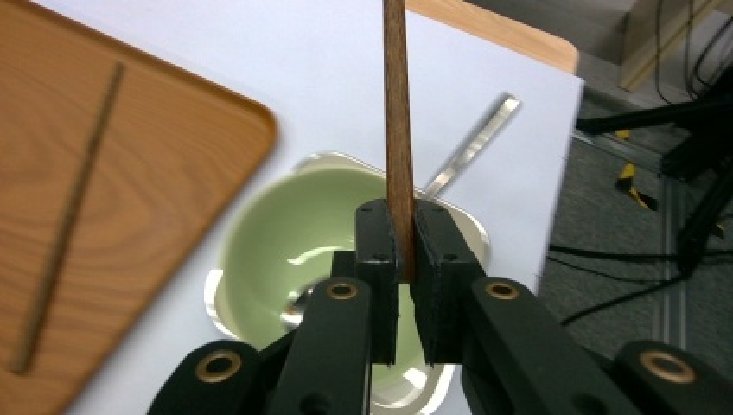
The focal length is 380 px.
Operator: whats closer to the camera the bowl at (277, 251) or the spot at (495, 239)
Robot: I'd say the bowl at (277, 251).
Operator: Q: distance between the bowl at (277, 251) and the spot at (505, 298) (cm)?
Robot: About 17.7 cm, straight-line.
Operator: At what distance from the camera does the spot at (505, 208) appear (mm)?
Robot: The camera is 301 mm from the spot at (505, 208).
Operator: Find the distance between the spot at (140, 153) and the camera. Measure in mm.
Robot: It's about 282 mm away.
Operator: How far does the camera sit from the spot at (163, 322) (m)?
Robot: Roughly 0.225 m.
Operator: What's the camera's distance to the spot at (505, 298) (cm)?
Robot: 6.9 cm from the camera.
